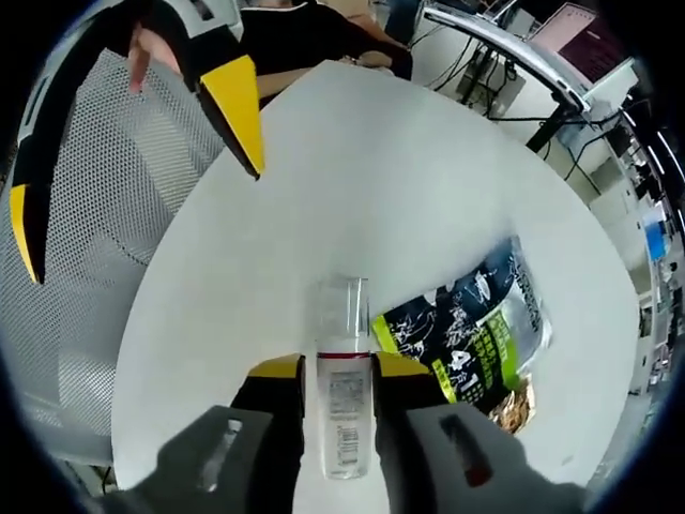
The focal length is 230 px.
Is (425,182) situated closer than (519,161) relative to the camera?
Yes

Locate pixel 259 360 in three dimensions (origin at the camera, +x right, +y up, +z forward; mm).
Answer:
(-50, -64, 122)

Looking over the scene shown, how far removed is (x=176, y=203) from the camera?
169 mm

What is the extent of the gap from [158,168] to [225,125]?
15.1 cm

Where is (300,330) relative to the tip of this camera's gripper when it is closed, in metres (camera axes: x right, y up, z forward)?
(-0.036, 0.010, 0.002)

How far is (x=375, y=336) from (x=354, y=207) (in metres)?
0.090

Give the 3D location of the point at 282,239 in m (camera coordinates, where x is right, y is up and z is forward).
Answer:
(-0.040, 0.011, 0.147)

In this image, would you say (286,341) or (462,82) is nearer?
(286,341)

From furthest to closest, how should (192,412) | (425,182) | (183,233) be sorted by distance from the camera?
(425,182) > (183,233) > (192,412)

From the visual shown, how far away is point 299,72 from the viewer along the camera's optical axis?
397mm

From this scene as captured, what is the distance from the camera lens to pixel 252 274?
138mm

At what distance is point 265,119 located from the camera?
7.29 inches

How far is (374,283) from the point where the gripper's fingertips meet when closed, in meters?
0.042

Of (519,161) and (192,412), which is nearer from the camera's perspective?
(192,412)

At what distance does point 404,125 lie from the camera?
0.195m

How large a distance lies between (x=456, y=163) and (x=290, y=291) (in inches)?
7.43

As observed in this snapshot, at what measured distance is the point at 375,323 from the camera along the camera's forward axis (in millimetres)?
134

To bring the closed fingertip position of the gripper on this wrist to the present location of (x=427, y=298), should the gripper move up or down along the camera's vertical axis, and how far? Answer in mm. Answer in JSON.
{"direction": "up", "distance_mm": 27}

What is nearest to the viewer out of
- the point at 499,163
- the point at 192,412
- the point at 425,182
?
the point at 192,412

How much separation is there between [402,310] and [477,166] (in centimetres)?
17.0

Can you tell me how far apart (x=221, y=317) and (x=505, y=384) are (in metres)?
0.218

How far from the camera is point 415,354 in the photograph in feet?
0.420

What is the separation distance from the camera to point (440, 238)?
6.20 inches

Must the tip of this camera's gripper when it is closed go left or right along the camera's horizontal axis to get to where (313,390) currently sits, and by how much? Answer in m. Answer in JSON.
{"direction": "left", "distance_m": 0.028}

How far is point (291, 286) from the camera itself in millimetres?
138

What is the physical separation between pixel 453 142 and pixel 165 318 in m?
0.305

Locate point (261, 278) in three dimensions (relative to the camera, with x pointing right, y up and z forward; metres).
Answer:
(-0.051, -0.015, 0.138)
